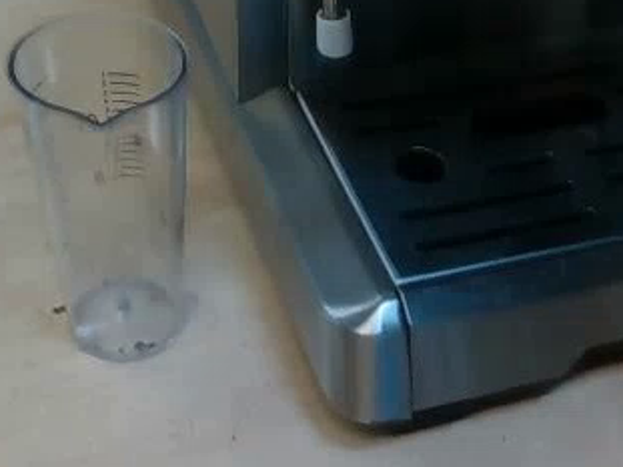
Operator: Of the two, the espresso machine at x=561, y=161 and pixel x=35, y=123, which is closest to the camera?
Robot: pixel x=35, y=123
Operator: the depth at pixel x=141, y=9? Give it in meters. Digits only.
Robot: 0.599
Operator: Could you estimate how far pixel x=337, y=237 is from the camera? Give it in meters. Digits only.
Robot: 0.403
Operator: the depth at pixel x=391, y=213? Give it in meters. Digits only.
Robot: 0.410
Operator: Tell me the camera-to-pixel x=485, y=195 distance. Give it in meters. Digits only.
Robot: 0.419
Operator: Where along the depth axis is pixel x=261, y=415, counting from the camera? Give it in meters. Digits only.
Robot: 0.416
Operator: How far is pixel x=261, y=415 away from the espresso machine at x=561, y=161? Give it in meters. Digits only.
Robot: 0.141
